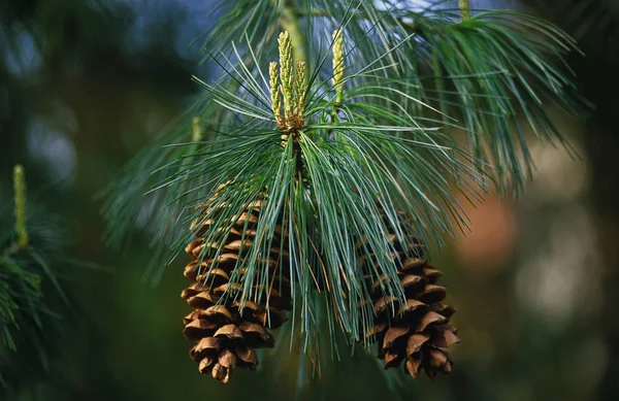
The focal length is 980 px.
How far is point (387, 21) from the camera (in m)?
1.005
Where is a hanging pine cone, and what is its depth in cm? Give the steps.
Location: (222, 297)
Edge pixels: (224, 381), (251, 204)
Span in the image = √((251 - 224)² + (381 - 204)²) = 179 px
True span ≈ 14.5 cm
Distance = focal length · true span / span in the image = 980 · 14.5 / 179 = 79.4 cm
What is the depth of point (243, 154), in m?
0.817
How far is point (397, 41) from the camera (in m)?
0.988
